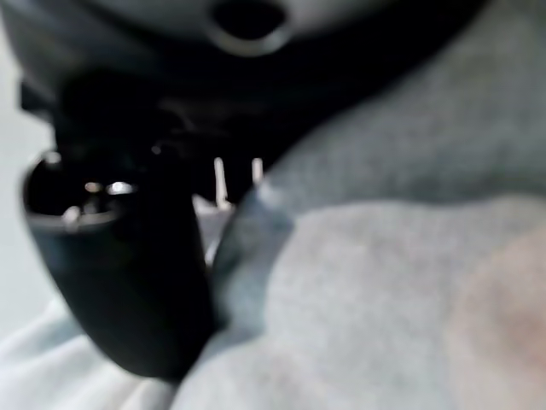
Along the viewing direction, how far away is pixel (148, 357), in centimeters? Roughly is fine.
8cm.
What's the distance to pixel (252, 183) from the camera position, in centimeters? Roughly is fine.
8cm.
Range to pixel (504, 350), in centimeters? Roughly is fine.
5cm.
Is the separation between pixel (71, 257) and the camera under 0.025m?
No.
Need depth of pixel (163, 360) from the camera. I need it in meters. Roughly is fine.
0.08m.
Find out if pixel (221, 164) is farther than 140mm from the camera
No.
